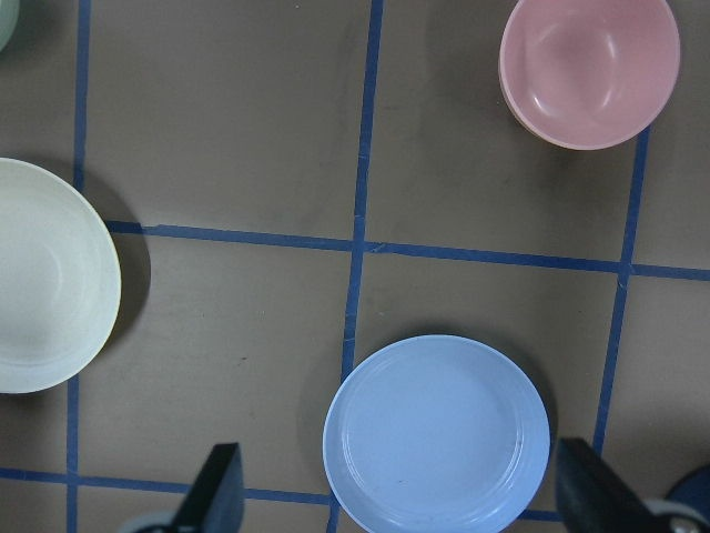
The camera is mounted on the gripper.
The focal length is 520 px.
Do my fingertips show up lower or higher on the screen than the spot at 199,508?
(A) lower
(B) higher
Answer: (B) higher
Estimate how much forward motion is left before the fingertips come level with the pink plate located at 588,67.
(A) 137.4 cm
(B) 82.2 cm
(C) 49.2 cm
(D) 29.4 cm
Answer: (D) 29.4 cm
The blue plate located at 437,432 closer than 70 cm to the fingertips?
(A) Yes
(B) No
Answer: (A) Yes
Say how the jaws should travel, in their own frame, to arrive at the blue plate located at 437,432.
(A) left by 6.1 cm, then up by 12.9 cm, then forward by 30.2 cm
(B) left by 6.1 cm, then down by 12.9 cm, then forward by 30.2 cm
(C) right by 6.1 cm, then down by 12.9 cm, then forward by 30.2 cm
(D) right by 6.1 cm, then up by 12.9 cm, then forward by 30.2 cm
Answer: (C) right by 6.1 cm, then down by 12.9 cm, then forward by 30.2 cm
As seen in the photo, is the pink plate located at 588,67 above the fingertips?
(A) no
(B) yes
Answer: (B) yes
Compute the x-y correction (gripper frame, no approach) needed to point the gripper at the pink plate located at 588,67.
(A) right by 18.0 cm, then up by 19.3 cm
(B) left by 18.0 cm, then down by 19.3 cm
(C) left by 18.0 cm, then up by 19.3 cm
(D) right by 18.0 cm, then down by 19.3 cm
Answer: (A) right by 18.0 cm, then up by 19.3 cm
